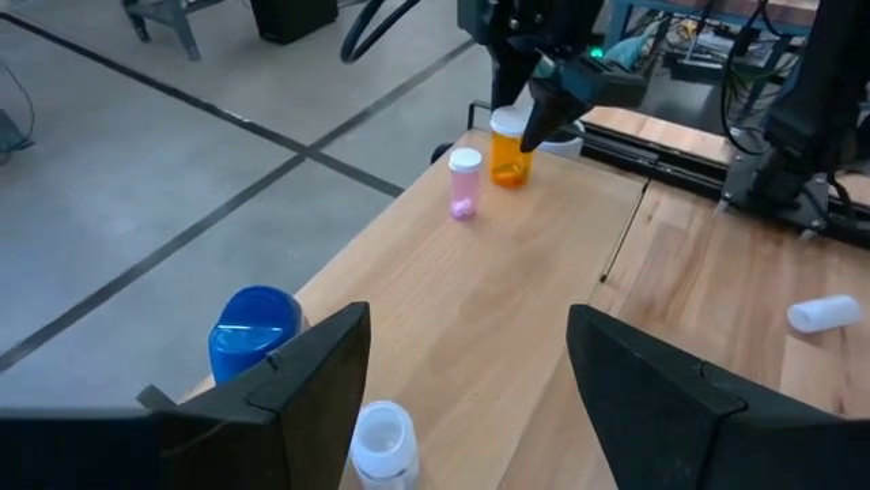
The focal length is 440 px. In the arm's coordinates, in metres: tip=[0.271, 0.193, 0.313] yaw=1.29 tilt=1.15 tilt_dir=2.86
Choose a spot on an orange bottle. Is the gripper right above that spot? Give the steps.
Orange bottle: at (510, 147)
Where the gripper would land: below the image
Error right in the image ~ 0.055 m
Error up in the image ~ 0.293 m
Image right, in the arm's axes = (cos(yaw), sin(yaw)) = (cos(1.29), sin(1.29)) = (0.277, 0.961)
Image up, in the arm's axes = (-sin(yaw), cos(yaw)) = (-0.961, 0.277)
Move = error right * image right + error up * image up = 0.055 * (0.277, 0.961) + 0.293 * (-0.961, 0.277) = (-0.266, 0.134) m
Goal = tip + move = (0.271, 0.193) + (-0.266, 0.134) = (0.005, 0.327) m
Distance to move = sqrt((-0.266)**2 + 0.134**2) = 0.298 m
Lined up (within 0.02 m)? 0.298 >= 0.02, so no
